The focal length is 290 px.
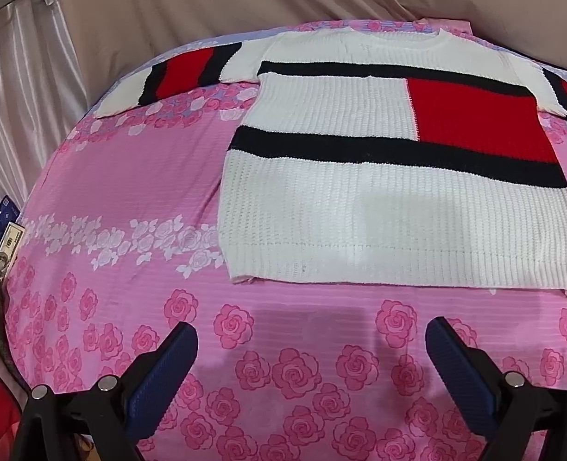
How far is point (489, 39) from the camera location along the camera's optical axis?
1.204 ft

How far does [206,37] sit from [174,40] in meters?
0.062

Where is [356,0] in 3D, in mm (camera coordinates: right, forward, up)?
(117, 379, 412)

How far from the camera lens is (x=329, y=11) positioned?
1.329ft

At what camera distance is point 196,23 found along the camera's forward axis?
1.363 ft

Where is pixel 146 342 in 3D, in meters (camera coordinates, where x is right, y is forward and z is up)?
(-0.099, 0.175, -0.077)

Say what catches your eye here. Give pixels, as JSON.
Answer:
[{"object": "pink rose-print sheet", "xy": [125, 197]}, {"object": "white knit sweater", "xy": [385, 215]}]

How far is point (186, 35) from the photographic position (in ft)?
1.411

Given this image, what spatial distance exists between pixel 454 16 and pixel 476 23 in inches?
1.94

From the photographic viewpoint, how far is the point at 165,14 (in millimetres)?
390

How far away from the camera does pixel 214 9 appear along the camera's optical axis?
398 millimetres

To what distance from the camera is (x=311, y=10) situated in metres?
0.407

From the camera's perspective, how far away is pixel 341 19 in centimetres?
41.8
